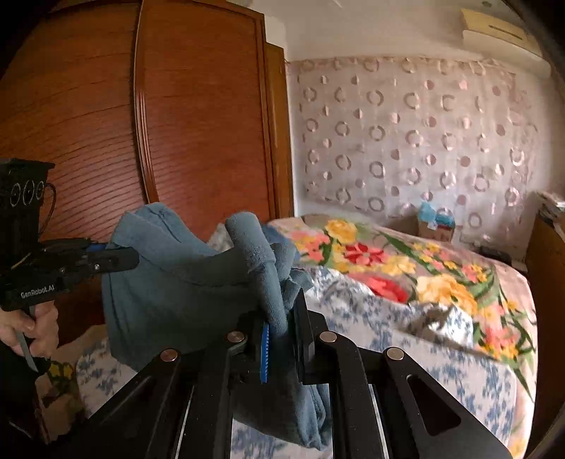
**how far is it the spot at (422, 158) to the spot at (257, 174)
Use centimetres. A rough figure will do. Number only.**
130

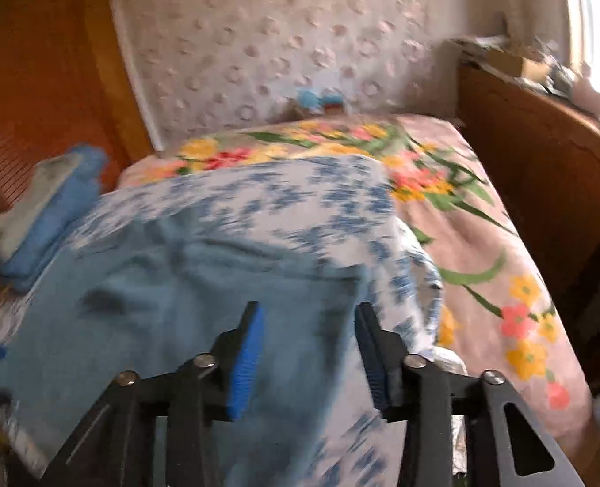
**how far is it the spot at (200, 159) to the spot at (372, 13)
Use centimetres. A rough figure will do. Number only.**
144

